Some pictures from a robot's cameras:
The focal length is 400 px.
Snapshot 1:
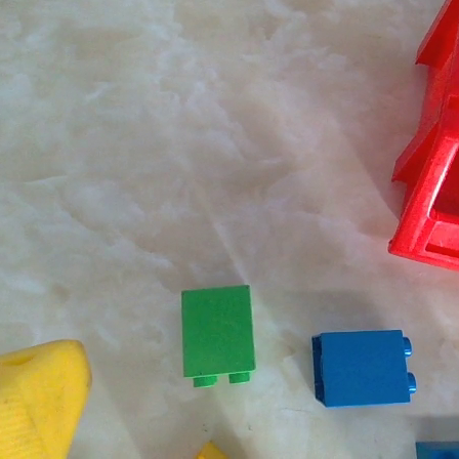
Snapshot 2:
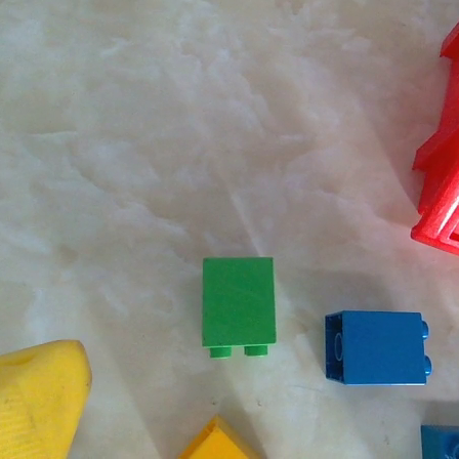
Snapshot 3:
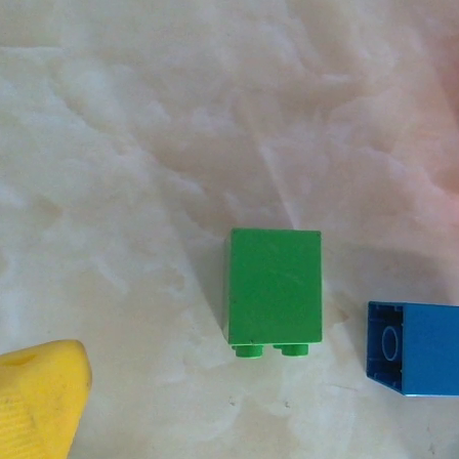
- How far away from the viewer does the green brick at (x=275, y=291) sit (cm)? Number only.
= 13.5
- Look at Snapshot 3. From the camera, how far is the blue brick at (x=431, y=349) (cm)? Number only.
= 14.3
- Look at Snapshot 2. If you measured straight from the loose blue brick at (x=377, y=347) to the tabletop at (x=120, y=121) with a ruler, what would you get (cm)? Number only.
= 18.0
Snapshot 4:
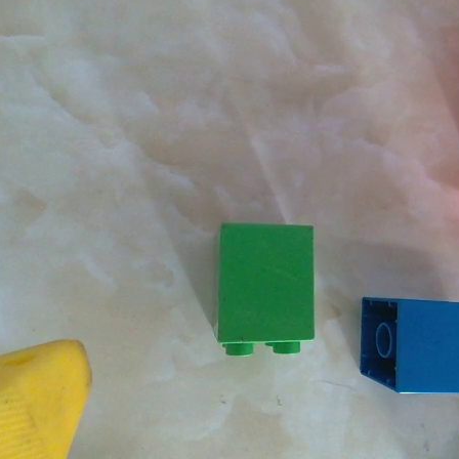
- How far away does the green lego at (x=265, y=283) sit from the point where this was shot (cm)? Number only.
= 13.1
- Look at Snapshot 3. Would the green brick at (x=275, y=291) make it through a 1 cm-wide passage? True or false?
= False
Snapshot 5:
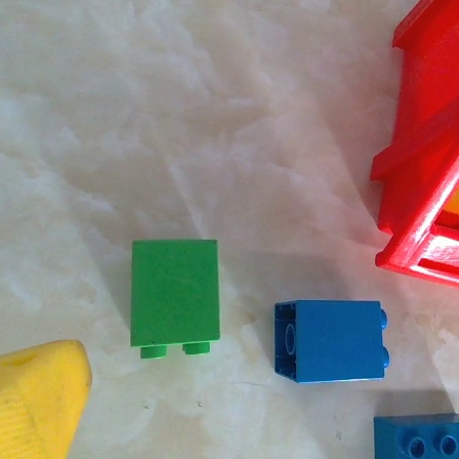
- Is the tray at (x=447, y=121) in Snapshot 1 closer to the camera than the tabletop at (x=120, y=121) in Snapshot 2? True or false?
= True
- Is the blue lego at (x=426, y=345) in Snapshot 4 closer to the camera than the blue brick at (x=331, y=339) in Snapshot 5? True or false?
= True
